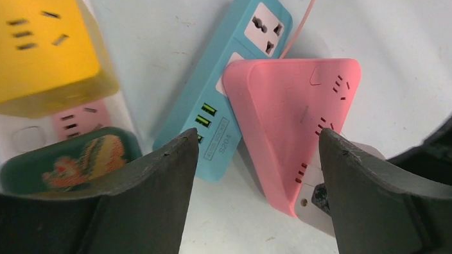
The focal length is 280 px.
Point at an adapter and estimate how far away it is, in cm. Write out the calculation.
Location: (289, 95)
Edge pixels: (291, 59), (291, 215)
Apparent size = 215 - 59 = 156 px
Physical size ~ 11.9 cm
Distance = focal length * physical size / apparent size = 280 * 11.9 / 156 = 21.4 cm
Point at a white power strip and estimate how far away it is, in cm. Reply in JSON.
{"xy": [21, 135], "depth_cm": 17.4}
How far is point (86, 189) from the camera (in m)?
0.070
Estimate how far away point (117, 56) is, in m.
0.227
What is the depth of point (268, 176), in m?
0.214
